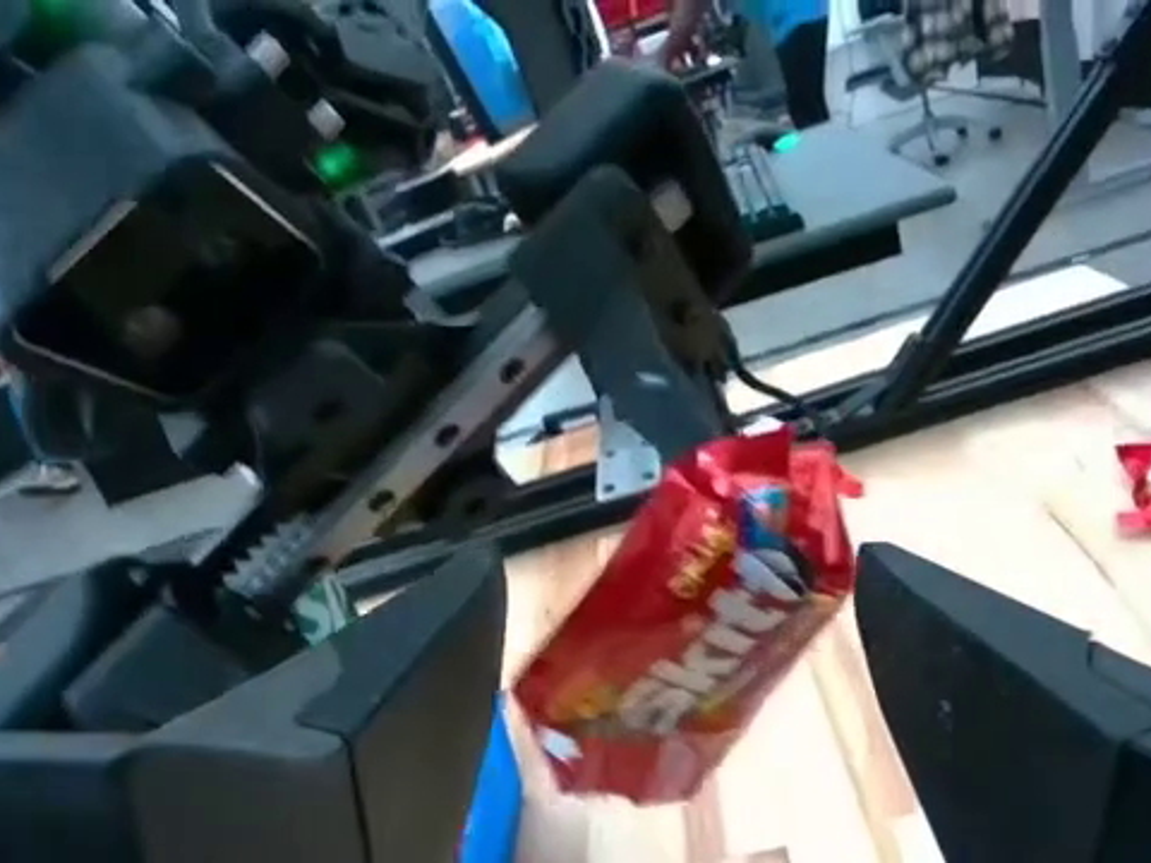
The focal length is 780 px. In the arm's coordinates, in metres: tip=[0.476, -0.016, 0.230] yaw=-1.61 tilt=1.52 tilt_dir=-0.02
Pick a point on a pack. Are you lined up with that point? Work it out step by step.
Pack: at (696, 619)
Going straight down, the gripper lands at: (685, 574)
Offset right in the picture ≈ 0.000 m
Offset up in the picture ≈ -0.008 m
Picture right, in the arm's axes = (cos(yaw), sin(yaw)) = (cos(-1.61), sin(-1.61)) = (-0.039, -0.999)
Picture up, in the arm's axes = (-sin(yaw), cos(yaw)) = (0.999, -0.039)
Move = offset right * picture right + offset up * picture up = 0.000 * (-0.039, -0.999) + (-0.008) * (0.999, -0.039) = (-0.008, 0.000) m
Target = tip + move = (0.476, -0.016) + (-0.008, 0.000) = (0.468, -0.016) m
Length of the move = sqrt((-0.008)^2 + 0.000^2) = 0.008 m
Lined up (within 0.02 m)? 0.008 < 0.02, so yes
